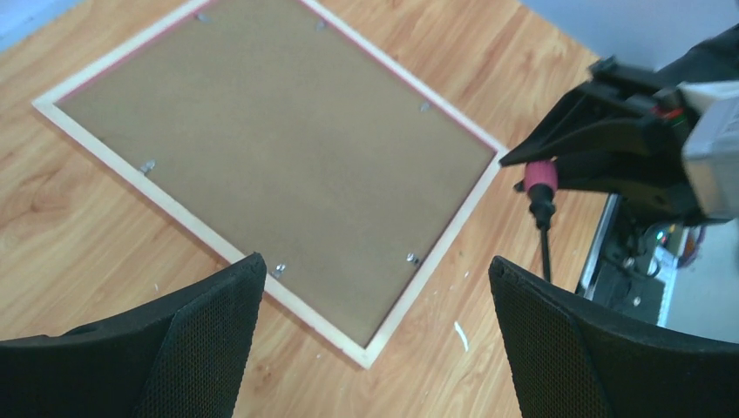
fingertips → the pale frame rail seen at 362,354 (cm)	26.6
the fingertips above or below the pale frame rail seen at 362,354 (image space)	above
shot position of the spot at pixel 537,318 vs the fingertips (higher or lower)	lower
